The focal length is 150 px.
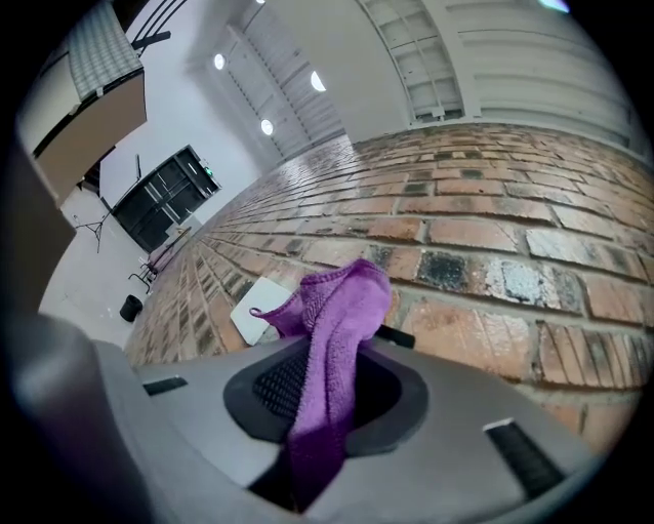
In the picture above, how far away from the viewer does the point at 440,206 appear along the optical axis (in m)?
0.19

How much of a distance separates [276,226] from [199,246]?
1130mm

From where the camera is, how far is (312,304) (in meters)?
0.10

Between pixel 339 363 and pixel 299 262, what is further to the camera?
pixel 299 262

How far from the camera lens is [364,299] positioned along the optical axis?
10.2 cm

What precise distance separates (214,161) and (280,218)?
553.7 cm

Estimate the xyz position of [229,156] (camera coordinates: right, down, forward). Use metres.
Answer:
(-3.152, -3.383, 3.894)

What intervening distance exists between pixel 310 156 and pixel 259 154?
4321 mm

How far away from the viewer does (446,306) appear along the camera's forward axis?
0.365 feet

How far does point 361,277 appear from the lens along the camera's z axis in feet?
0.35

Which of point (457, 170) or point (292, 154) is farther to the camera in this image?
point (292, 154)

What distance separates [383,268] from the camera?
17.0 centimetres

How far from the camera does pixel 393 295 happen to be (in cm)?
14.3

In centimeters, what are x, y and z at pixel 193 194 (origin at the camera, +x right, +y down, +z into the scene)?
(-401.2, -201.4, 355.2)

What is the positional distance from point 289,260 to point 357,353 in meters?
0.22

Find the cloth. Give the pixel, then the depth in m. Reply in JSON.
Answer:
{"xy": [332, 336], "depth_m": 0.086}

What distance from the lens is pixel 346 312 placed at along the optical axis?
9.7 centimetres

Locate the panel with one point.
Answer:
(255, 306)

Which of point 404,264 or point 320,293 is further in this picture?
point 404,264
